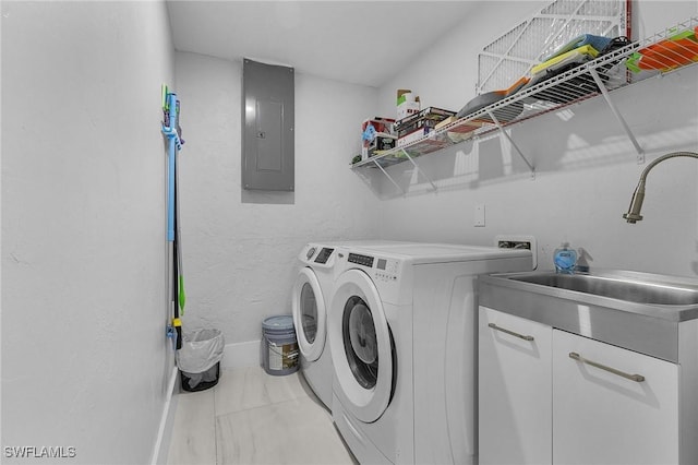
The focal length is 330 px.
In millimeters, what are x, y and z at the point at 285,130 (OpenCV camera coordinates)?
(-530, -847, 2727)

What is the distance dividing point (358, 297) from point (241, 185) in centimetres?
154

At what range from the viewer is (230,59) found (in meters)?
2.61

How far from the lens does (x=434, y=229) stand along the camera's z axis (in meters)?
2.38

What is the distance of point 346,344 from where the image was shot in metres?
1.79

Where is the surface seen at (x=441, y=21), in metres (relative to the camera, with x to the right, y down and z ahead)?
(0.60, -1.38, 2.15)

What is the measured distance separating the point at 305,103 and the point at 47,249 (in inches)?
104

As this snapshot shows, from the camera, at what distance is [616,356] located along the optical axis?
89 centimetres

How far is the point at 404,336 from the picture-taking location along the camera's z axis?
1.27 meters

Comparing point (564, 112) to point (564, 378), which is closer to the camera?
point (564, 378)

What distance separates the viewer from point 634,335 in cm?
85

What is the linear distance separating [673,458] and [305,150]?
2685mm

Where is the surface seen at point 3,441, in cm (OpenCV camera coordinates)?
(-41, 25, 39)

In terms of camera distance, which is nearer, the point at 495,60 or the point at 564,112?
the point at 564,112

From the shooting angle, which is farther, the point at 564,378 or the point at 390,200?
the point at 390,200

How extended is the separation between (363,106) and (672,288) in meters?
2.60

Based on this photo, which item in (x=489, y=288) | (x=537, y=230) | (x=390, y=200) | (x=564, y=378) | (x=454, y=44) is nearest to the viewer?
(x=564, y=378)

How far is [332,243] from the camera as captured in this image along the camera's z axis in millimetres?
2271

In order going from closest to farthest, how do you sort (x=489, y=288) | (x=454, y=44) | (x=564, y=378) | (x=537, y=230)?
(x=564, y=378) < (x=489, y=288) < (x=537, y=230) < (x=454, y=44)

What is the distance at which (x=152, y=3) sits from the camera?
139 cm

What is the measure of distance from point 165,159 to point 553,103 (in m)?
1.93

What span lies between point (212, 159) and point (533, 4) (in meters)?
2.28

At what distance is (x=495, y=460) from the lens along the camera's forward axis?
128cm
